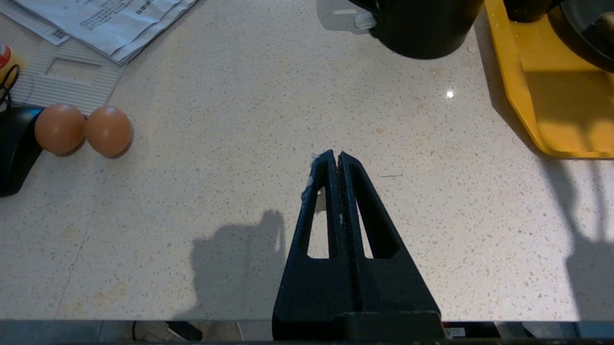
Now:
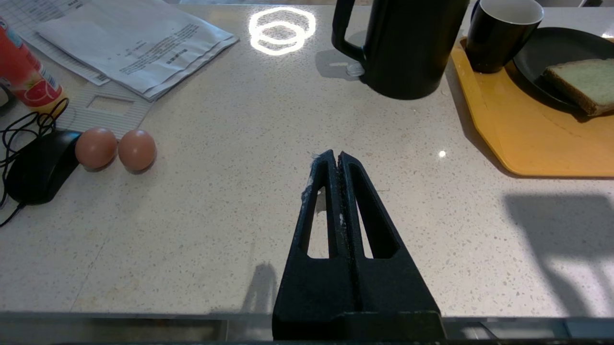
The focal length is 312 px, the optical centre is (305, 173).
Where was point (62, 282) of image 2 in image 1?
[41, 287]
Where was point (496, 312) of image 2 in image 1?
[515, 316]
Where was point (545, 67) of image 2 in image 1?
[599, 15]
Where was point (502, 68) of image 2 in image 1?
[545, 15]
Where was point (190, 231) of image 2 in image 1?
[177, 226]
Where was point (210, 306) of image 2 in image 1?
[204, 312]
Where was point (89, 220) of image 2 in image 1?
[65, 215]
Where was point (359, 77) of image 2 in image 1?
[369, 31]
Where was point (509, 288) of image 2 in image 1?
[531, 290]
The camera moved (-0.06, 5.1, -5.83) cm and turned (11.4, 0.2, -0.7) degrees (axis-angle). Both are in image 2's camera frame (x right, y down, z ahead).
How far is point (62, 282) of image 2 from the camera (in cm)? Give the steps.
In image 1: (41, 287)
Lens distortion: small
With the camera's turn undone = (41, 287) rotated by (-11.4, -0.2, 0.7) degrees = (11, 361)
Parallax in y = 361 − 282 = 79 px
Pixels from centre = 361 − 173 = 188 px
Depth = (focal length × move down − pixels from centre × move ahead) / parallax = (312 × 5.1 − 188 × (-5.83)) / 79 = (1591.2 − (-1096.04)) / 79 = 2687.24 / 79 = 34.0 cm
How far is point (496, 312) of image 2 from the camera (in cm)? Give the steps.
In image 1: (515, 316)
Lens distortion: small
With the camera's turn undone = (515, 316) rotated by (-11.4, -0.2, 0.7) degrees = (537, 402)
Parallax in y = 402 − 312 = 90 px
Pixels from centre = 402 − 173 = 229 px
Depth = (focal length × move down − pixels from centre × move ahead) / parallax = (312 × 5.1 − 229 × (-5.83)) / 90 = (1591.2 − (-1335.07)) / 90 = 2926.27 / 90 = 32.5 cm
